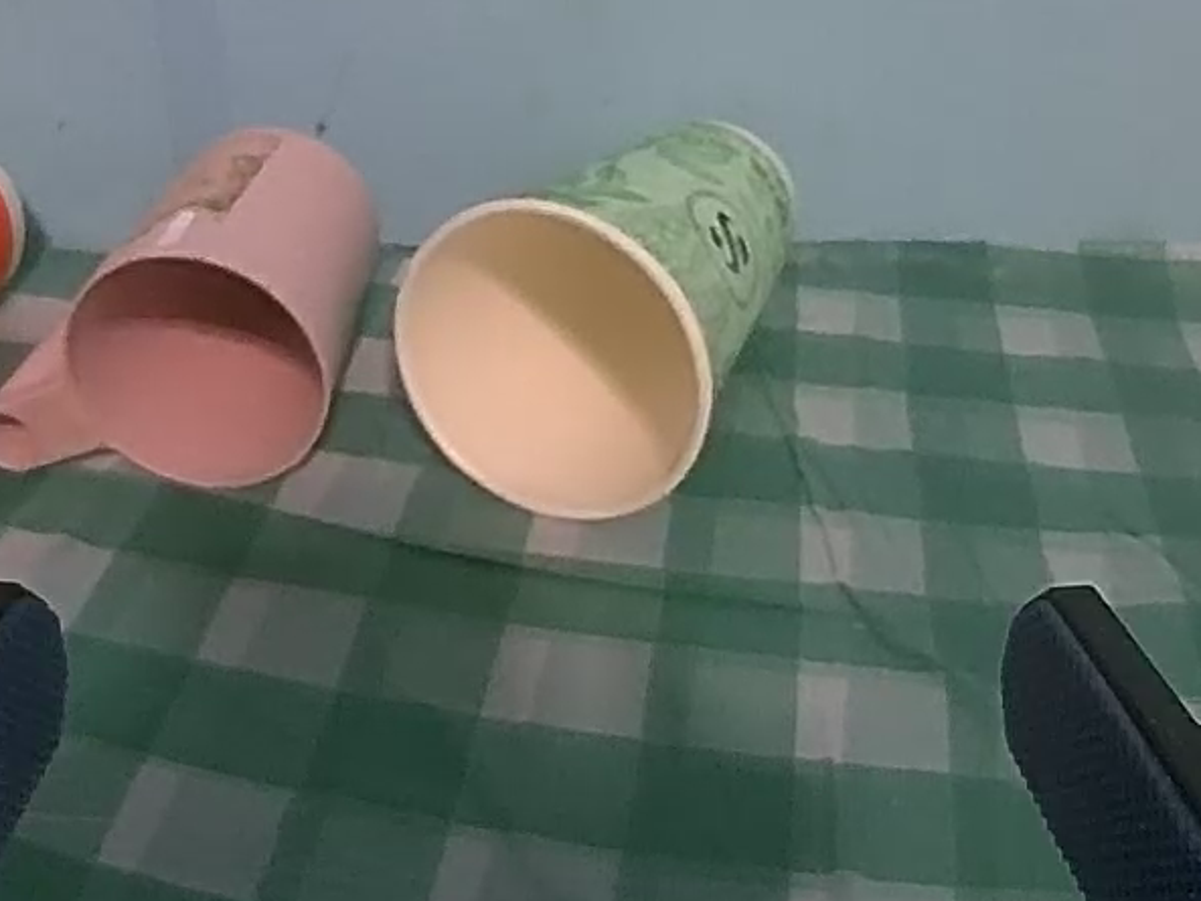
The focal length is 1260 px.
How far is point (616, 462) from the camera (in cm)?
32.9
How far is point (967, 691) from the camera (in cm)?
26.4
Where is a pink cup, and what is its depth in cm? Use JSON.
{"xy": [199, 353], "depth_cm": 34.3}
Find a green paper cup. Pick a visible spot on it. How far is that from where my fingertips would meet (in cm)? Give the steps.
Where the fingertips would meet: pixel (551, 620), depth ≈ 12.9 cm
Green paper cup: pixel (570, 326), depth ≈ 34.2 cm
Forward = object depth - fingertip depth = 34.2 - 12.9 = 21.3 cm
Right of the fingertips ≈ 0.7 cm
Down from the fingertips ≈ -2.3 cm
Straight-line distance = √(forward² + right² + down²) = √(21.3² + 0.7² + (-2.3)²) = 21.4 cm
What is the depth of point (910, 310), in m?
0.406
